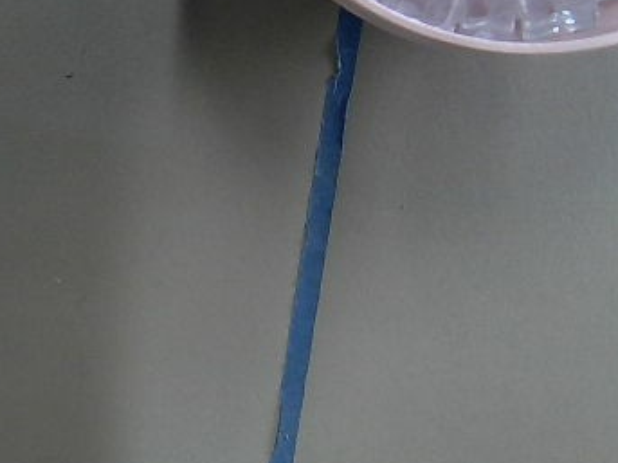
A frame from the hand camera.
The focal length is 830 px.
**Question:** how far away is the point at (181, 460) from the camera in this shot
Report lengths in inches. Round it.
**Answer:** about 14 in

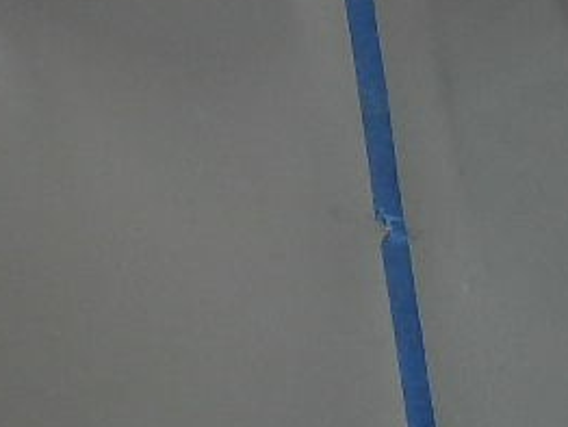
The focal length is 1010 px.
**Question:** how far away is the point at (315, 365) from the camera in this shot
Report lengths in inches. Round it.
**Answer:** about 14 in

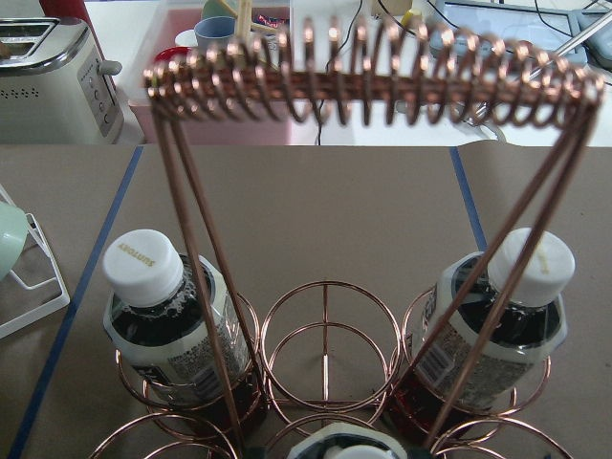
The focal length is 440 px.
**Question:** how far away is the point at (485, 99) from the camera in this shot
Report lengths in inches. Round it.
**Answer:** about 3 in

